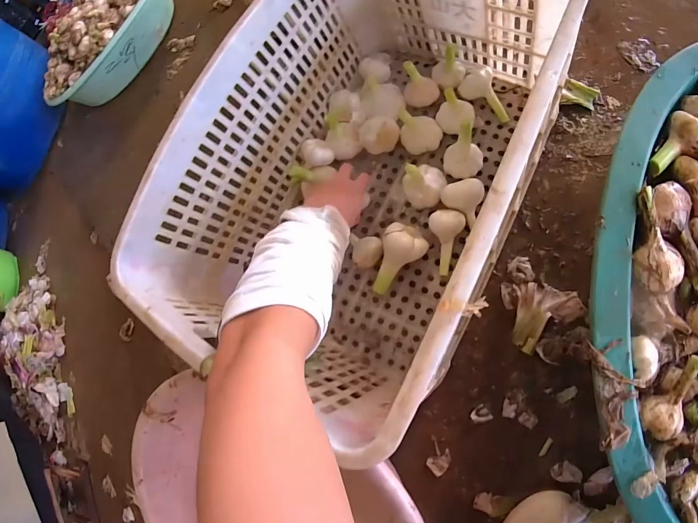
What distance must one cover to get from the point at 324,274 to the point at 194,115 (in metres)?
0.243

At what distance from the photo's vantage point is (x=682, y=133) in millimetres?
274

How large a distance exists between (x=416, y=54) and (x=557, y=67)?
0.400 m

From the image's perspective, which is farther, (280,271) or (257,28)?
(257,28)

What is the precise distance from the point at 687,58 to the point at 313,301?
49.1 cm

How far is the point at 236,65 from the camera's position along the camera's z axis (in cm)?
39.7

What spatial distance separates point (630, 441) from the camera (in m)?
0.244

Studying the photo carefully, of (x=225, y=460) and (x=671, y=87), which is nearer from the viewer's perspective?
(x=225, y=460)

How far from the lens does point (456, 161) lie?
506 millimetres

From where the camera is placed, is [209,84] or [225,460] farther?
[209,84]

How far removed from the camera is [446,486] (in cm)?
48.3

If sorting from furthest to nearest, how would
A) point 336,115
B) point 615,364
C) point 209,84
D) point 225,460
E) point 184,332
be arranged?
point 336,115
point 209,84
point 184,332
point 615,364
point 225,460

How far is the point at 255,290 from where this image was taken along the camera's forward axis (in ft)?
0.875

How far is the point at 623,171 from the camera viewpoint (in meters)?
0.284

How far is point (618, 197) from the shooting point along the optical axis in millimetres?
282

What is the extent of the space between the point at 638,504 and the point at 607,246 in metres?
0.254

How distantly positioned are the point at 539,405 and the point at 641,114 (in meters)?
0.393

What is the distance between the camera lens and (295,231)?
0.325 meters

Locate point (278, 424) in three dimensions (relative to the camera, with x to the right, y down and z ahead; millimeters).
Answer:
(-39, 83, 186)

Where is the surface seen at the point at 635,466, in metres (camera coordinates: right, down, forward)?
(0.244, 0.188, 0.237)

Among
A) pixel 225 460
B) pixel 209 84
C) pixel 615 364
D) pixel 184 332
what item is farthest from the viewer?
pixel 209 84

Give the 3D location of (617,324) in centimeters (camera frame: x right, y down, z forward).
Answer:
(22.5, 5.5, 26.7)

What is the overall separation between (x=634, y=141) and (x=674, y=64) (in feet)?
0.463
